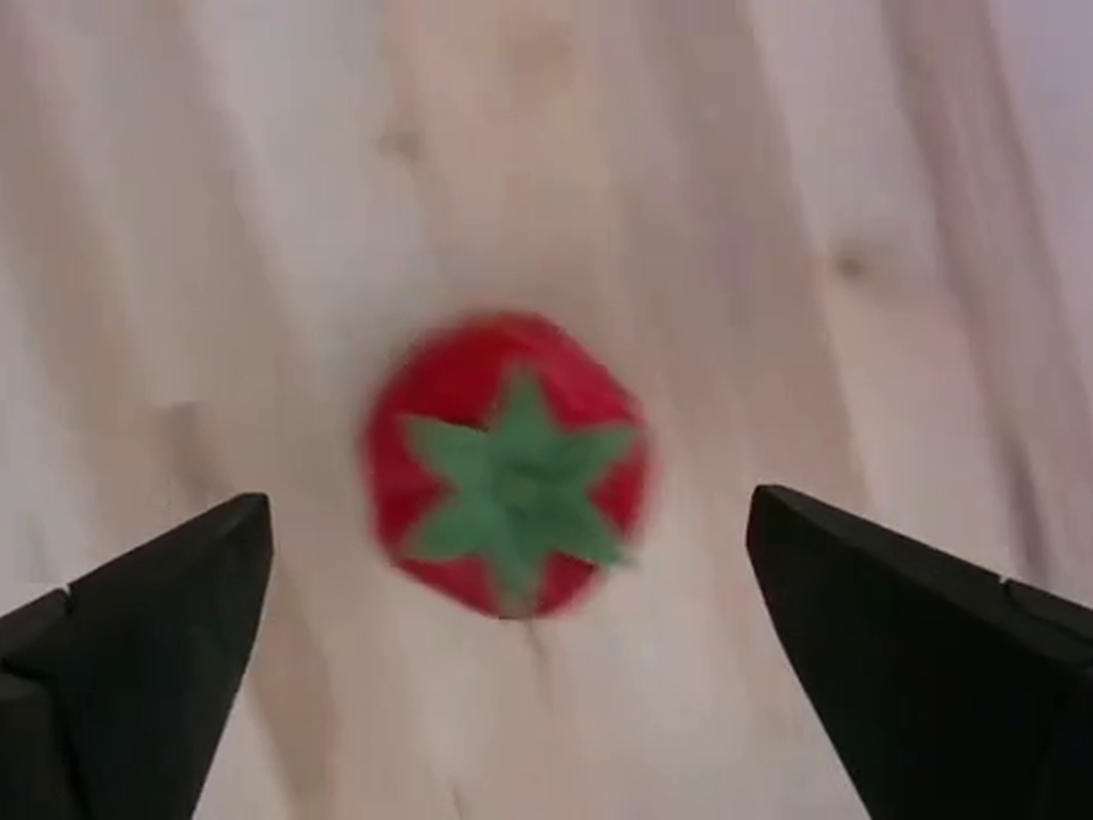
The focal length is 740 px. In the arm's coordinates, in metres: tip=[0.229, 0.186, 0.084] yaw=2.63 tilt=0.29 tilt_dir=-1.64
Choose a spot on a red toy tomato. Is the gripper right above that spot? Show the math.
Red toy tomato: at (508, 465)
Going straight down, the gripper lands at: (535, 488)
Gap right in the picture ≈ -0.006 m
Gap up in the picture ≈ 0.004 m
Picture right, in the arm's axes = (cos(yaw), sin(yaw)) = (cos(2.63), sin(2.63)) = (-0.872, 0.490)
Picture up, in the arm's axes = (-sin(yaw), cos(yaw)) = (-0.490, -0.872)
Move = gap right × picture right + gap up × picture up = -0.006 × (-0.872, 0.490) + 0.004 × (-0.490, -0.872) = (0.003, -0.006) m
New position = tip + move = (0.229, 0.186) + (0.003, -0.006) = (0.232, 0.180) m
Length of the move = √(0.003² + (-0.006)²) = 0.007 m
Lined up (within 0.02 m)? 0.007 < 0.02, so yes
